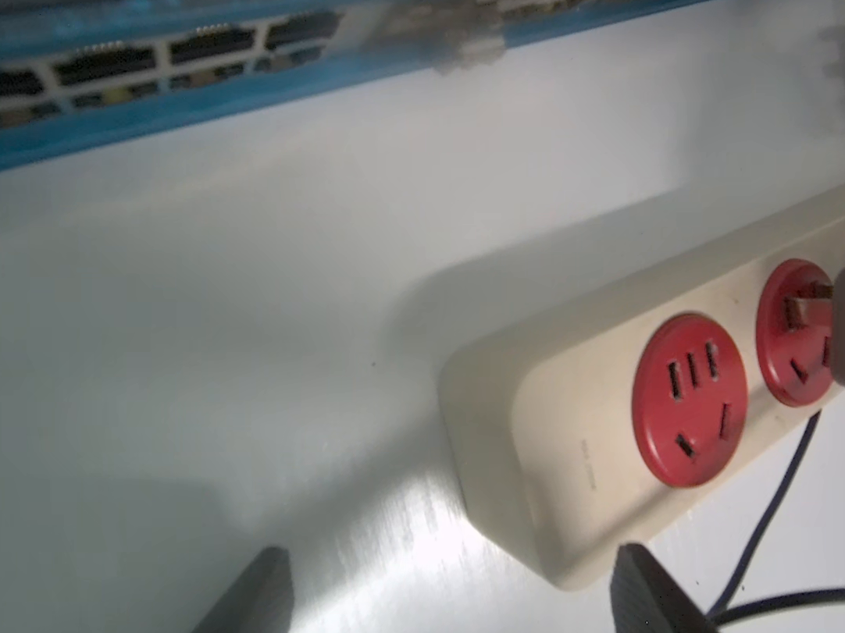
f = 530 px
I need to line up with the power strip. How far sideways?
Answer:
Right: 19 millimetres
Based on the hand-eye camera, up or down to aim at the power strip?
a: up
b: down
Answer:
a
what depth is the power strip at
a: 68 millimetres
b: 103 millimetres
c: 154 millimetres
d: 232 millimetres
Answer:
b
